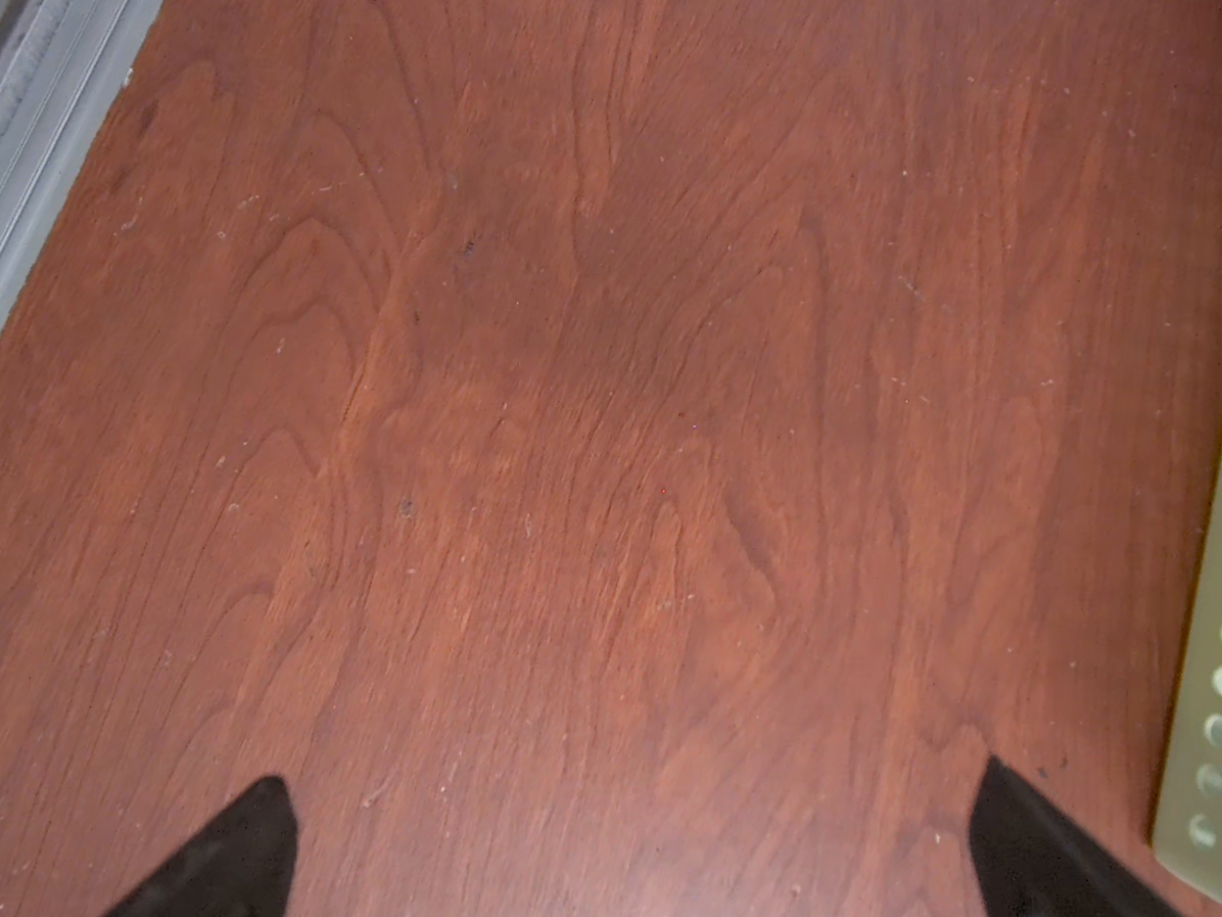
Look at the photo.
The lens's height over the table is twenty-five centimetres.
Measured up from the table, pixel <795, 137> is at zero centimetres.
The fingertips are fifteen centimetres off the table.
